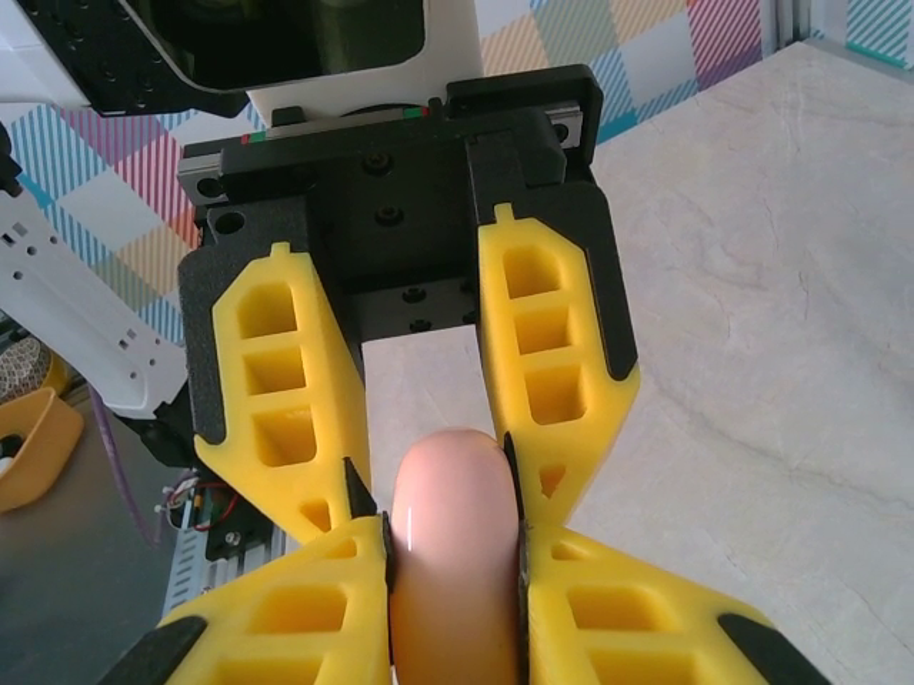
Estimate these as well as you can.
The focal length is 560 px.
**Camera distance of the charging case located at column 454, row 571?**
3.0in

